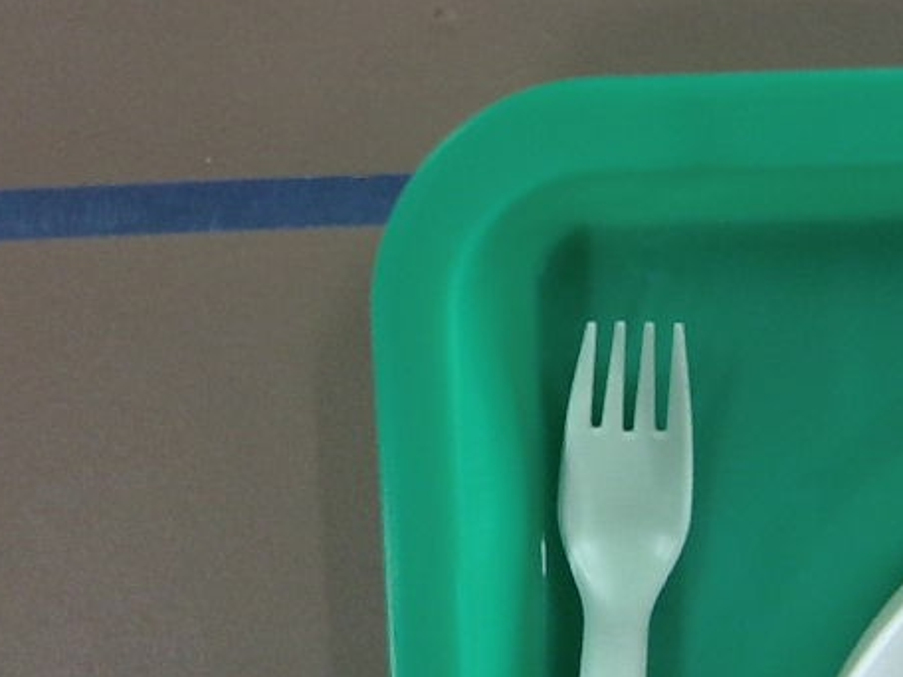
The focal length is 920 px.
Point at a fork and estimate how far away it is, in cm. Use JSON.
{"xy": [620, 537], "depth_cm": 18.7}
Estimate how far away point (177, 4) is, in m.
0.192
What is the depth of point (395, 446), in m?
0.168
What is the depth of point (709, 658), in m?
0.201
